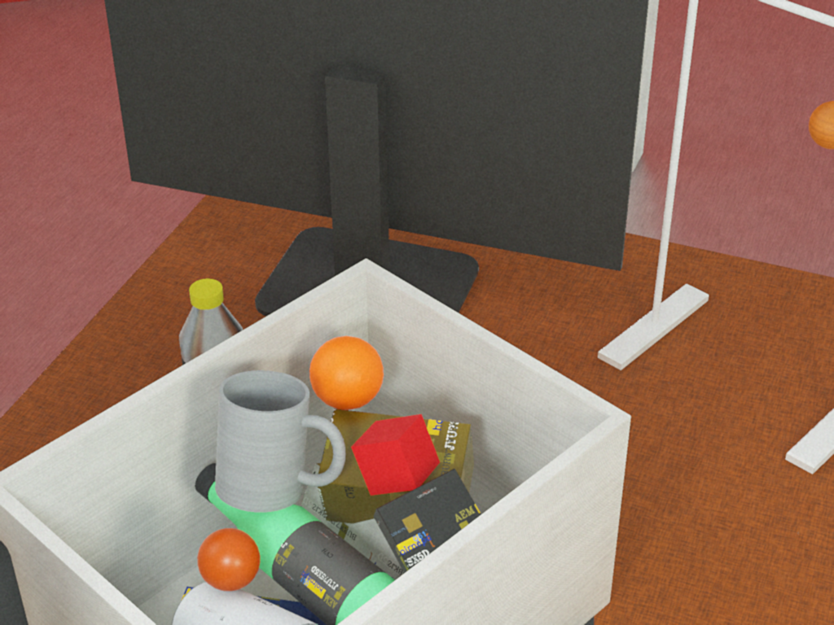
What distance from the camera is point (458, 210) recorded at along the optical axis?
1.54 m

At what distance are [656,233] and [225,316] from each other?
1708 mm

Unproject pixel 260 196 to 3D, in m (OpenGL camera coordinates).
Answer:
(-0.172, 0.127, -1.616)

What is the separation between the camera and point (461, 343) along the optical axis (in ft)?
4.12

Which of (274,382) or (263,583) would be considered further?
(263,583)

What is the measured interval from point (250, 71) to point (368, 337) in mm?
341

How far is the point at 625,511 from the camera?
54.23 inches

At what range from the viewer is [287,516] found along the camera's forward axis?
118.1 cm

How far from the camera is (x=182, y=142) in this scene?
63.19 inches

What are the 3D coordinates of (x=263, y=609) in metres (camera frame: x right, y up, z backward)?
(-0.112, -0.217, -1.076)

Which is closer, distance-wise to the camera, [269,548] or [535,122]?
[269,548]

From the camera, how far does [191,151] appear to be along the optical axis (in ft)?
5.28

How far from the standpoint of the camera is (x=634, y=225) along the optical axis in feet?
9.69

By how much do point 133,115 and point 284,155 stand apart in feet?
0.58

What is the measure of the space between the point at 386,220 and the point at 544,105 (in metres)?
0.23

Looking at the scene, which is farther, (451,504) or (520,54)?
(520,54)

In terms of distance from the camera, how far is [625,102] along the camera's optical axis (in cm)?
140.4
